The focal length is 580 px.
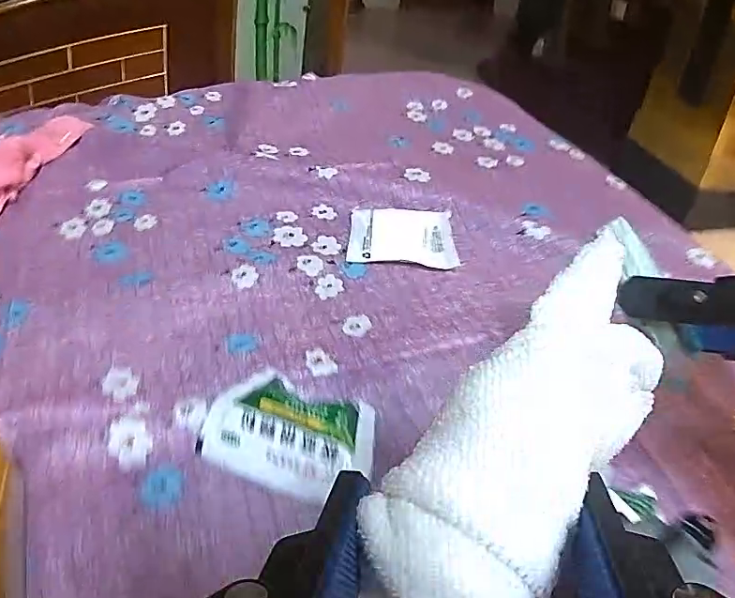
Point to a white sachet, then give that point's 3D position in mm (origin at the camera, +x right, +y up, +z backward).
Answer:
(406, 238), at (27, 43, -412)

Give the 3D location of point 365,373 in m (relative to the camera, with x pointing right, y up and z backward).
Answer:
(-0.002, -0.041, -0.316)

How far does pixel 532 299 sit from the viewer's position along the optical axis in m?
0.378

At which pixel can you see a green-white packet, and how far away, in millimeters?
(289, 431), 262 millimeters

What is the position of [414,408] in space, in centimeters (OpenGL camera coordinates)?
(2.4, -5.7, -29.7)

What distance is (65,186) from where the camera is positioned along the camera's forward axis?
1.469ft

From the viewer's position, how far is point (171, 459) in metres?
0.261

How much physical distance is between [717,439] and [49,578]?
36.1 cm

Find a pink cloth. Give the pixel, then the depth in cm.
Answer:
(7, 168), 41.9 cm

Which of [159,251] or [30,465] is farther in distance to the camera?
[159,251]

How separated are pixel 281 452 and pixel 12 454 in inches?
5.66

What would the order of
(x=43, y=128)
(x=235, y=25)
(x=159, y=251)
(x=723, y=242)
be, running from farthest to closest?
(x=723, y=242) > (x=235, y=25) > (x=43, y=128) > (x=159, y=251)

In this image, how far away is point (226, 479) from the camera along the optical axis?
10.13 inches

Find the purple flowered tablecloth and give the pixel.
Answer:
(195, 328)

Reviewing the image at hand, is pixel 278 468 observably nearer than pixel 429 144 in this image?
Yes

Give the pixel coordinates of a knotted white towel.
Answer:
(514, 440)

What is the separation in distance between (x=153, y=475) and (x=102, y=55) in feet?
3.333

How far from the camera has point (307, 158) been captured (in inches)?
20.31

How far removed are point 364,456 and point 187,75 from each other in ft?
3.533

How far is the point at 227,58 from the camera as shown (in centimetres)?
113.2

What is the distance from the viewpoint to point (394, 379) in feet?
1.027

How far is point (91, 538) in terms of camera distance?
8.71 inches
